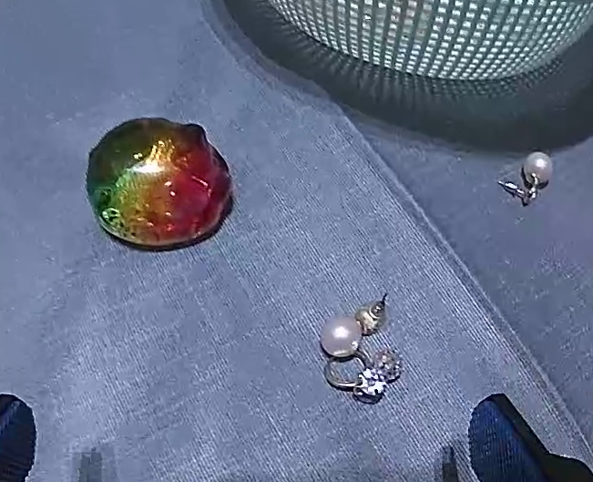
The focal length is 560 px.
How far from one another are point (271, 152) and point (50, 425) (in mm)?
117

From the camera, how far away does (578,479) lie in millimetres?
80

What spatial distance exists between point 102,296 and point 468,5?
0.14 metres

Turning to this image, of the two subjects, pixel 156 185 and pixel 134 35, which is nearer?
pixel 156 185

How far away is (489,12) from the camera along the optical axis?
0.509ft

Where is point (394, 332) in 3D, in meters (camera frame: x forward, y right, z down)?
(0.167, 0.030, 0.027)

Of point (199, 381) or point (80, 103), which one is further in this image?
point (80, 103)

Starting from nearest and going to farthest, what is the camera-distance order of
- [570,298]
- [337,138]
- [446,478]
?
[446,478], [570,298], [337,138]

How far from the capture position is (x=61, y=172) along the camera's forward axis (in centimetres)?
18.9

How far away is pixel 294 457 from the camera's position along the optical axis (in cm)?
14.7

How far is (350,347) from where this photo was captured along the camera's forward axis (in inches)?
6.39

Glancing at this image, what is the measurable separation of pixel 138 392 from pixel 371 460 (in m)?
0.07

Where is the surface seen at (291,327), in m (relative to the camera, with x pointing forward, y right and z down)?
(0.167, -0.001, 0.026)

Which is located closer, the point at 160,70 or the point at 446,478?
the point at 446,478

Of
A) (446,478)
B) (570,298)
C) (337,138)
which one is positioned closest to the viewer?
(446,478)

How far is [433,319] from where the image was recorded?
0.557 ft

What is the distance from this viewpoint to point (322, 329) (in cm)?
16.7

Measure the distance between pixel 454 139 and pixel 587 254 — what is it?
0.217ft

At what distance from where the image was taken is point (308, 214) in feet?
0.61

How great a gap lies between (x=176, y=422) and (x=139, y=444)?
1.2 centimetres

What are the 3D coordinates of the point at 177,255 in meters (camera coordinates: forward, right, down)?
(0.177, -0.038, 0.005)

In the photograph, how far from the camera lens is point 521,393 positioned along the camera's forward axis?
0.16 metres

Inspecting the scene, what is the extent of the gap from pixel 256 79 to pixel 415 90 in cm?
6.3
